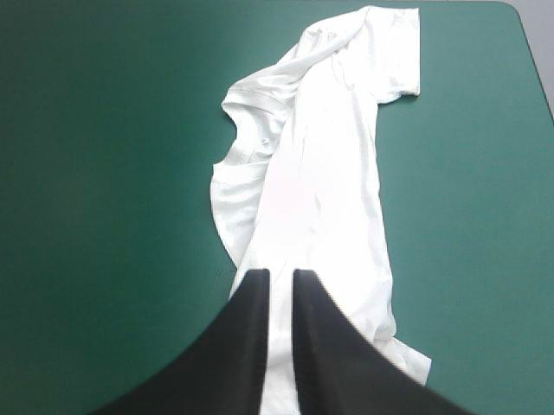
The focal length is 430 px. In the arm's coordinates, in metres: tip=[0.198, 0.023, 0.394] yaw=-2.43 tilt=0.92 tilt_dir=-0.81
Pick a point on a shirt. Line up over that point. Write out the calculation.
Shirt: at (329, 173)
Going straight down, the gripper lands at: (296, 405)
Offset right in the image ≈ 0.041 m
Offset up in the image ≈ 0.246 m
Image right, in the arm's axes = (cos(yaw), sin(yaw)) = (cos(-2.43), sin(-2.43)) = (-0.757, -0.653)
Image up, in the arm's axes = (-sin(yaw), cos(yaw)) = (0.653, -0.757)
Move = offset right · image right + offset up · image up = 0.041 · (-0.757, -0.653) + 0.246 · (0.653, -0.757) = (0.130, -0.213) m
New position = tip + move = (0.198, 0.023) + (0.130, -0.213) = (0.328, -0.190) m
Length of the move = √(0.130² + (-0.213)²) = 0.250 m
Lined up already (within 0.02 m)? 0.250 ≥ 0.02, so no
